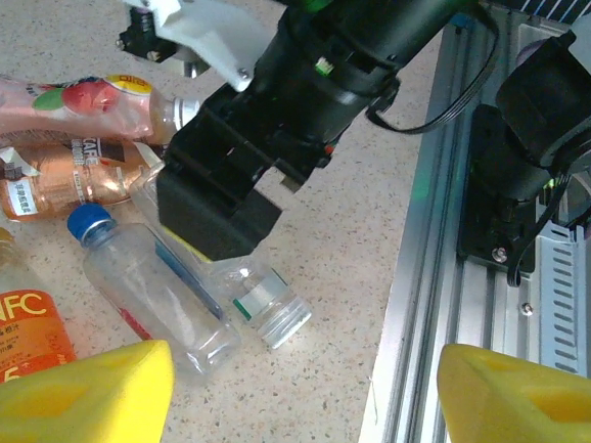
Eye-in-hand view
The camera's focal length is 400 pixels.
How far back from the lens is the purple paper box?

The camera can't see the purple paper box from here.

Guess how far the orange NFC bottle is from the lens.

It's roughly 0.245m from the lens.

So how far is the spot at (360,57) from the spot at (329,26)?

The distance is about 0.018m.

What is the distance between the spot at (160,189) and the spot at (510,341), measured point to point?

It comes to 0.304m.

